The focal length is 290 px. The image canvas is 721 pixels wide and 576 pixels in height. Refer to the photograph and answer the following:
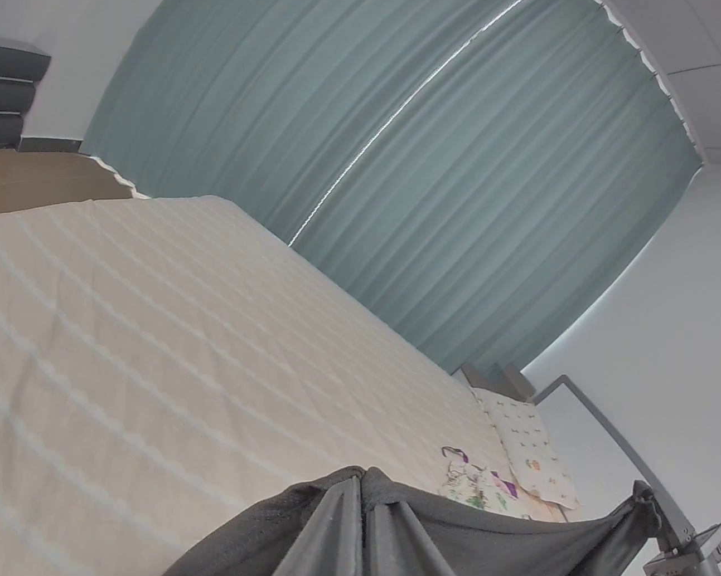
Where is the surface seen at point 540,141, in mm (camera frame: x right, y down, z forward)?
(982, -847, 1396)

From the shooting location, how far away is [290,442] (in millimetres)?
410

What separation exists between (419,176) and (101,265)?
142.2 centimetres

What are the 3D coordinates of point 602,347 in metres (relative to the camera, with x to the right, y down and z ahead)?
(1.416, 0.294, 1.356)

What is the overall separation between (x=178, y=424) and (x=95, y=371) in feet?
0.42

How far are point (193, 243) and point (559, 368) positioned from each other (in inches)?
77.21

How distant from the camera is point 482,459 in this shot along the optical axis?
827 mm

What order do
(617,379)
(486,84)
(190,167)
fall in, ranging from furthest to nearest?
(190,167) → (486,84) → (617,379)

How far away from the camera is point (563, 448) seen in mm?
1113

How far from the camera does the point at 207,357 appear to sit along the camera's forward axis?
0.44 meters

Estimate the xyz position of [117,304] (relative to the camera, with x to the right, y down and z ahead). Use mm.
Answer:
(-389, 12, 381)

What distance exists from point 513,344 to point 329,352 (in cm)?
150.6

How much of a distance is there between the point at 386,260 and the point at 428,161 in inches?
22.58

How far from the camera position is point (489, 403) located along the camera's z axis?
51.94 inches

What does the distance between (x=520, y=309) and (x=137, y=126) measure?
8.737ft

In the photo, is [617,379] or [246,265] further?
[617,379]

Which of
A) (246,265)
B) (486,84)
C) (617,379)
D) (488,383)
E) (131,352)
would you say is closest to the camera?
(131,352)

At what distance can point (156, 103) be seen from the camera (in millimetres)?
1403

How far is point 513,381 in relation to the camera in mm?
1647

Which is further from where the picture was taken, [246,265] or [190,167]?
[190,167]

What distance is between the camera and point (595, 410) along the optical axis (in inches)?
44.14

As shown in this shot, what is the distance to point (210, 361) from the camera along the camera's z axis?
43.7 centimetres

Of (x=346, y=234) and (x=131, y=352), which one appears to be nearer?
(x=131, y=352)
